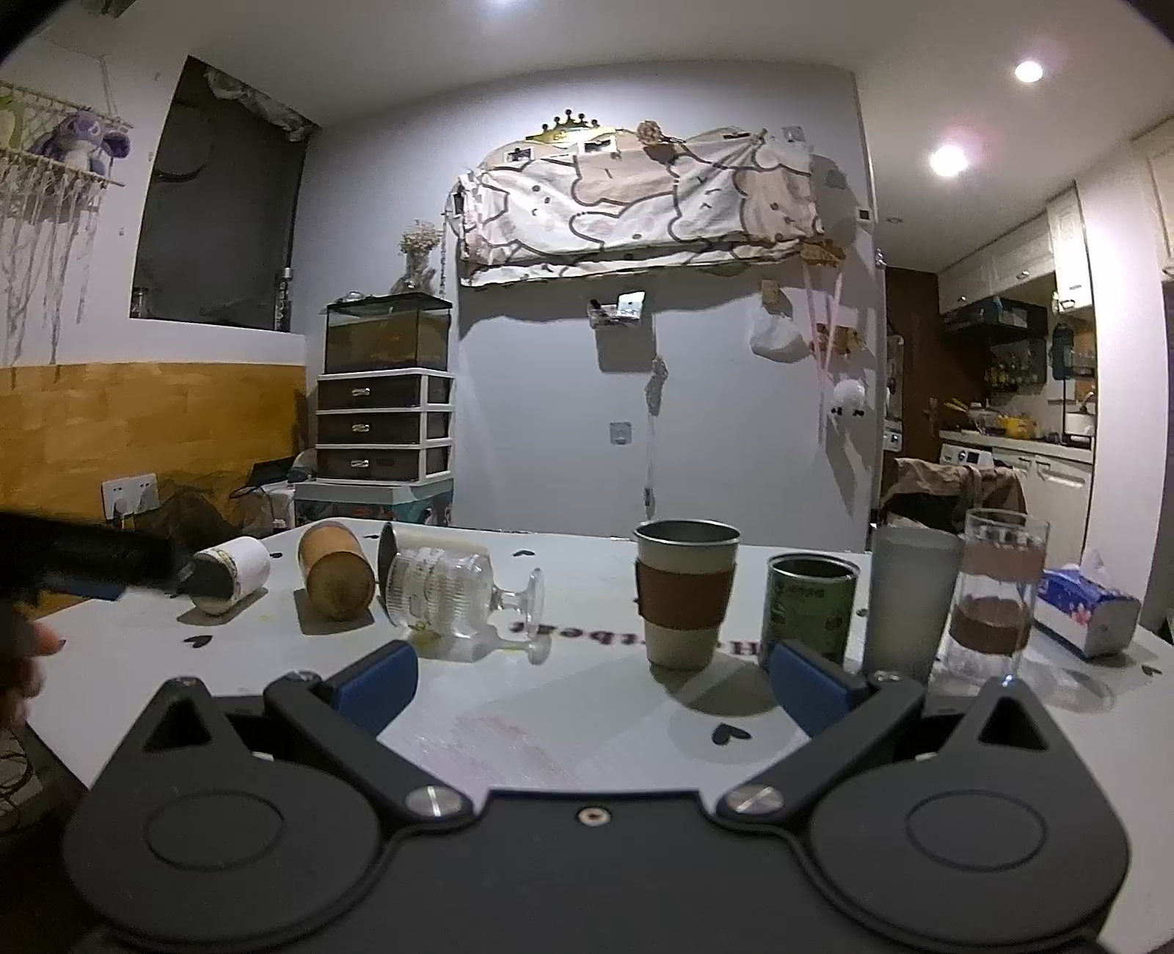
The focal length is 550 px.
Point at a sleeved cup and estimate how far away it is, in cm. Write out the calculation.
Location: (687, 591)
Opposite edges: (637, 596), (730, 596)
Size in pixels = 730 - 637 = 93 px
True size ~ 6.9 cm
Distance = focal length * true size / size in pixels = 550 * 6.9 / 93 = 40.8 cm
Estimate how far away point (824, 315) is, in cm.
120.1
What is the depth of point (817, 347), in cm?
122.3
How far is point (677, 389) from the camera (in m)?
1.330
